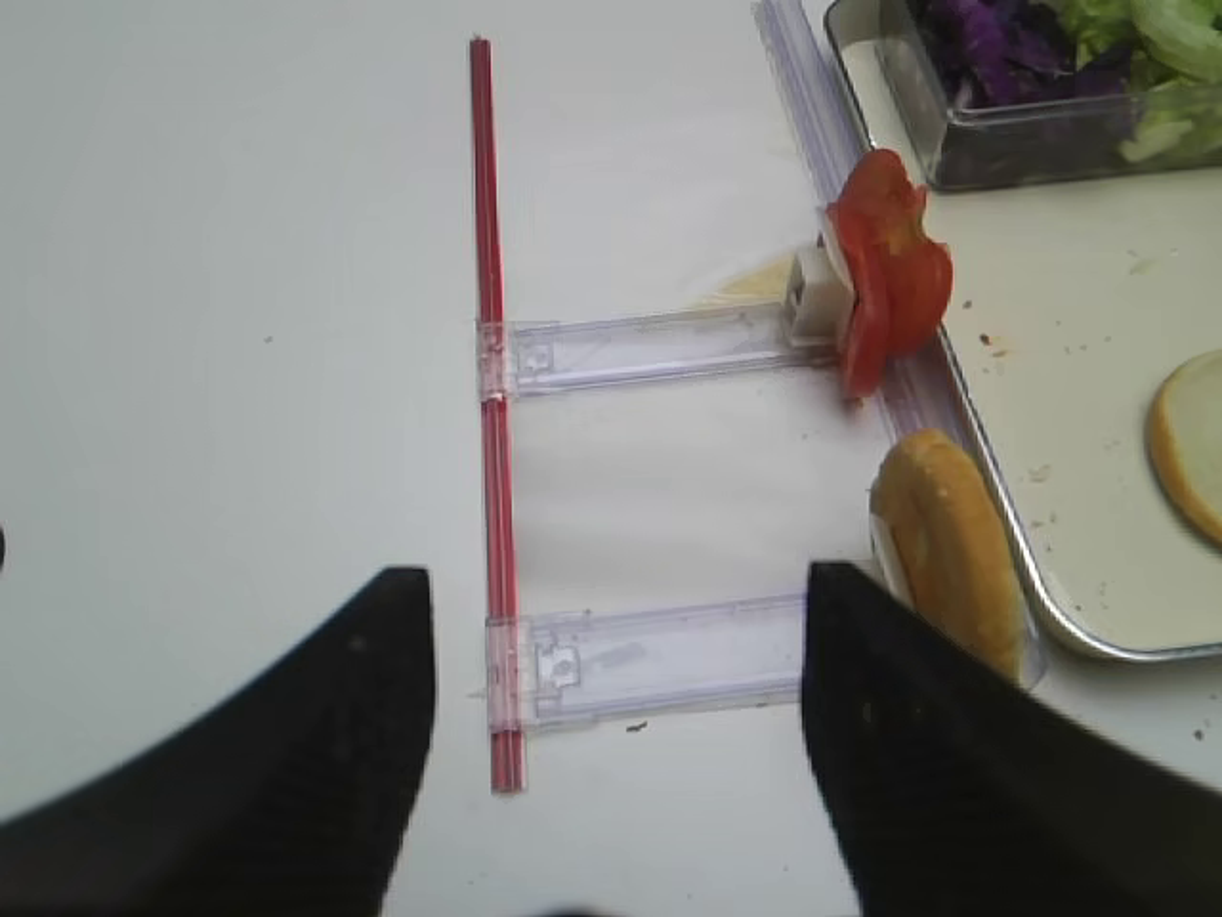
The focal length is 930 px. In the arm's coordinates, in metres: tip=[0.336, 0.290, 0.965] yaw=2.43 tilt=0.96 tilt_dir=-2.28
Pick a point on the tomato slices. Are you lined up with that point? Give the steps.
Tomato slices: at (890, 289)
Going straight down, the gripper lands at: (613, 861)
Offset right in the image ≈ 0.093 m
Offset up in the image ≈ 0.162 m
Image right, in the arm's axes = (cos(yaw), sin(yaw)) = (cos(2.43), sin(2.43)) = (-0.757, 0.653)
Image up, in the arm's axes = (-sin(yaw), cos(yaw)) = (-0.653, -0.757)
Move = offset right · image right + offset up · image up = 0.093 · (-0.757, 0.653) + 0.162 · (-0.653, -0.757) = (-0.176, -0.062) m
Target = tip + move = (0.336, 0.290) + (-0.176, -0.062) = (0.160, 0.228) m
Distance to move = √((-0.176)² + (-0.062)²) = 0.187 m
Lined up (within 0.02 m)? 0.187 ≥ 0.02, so no
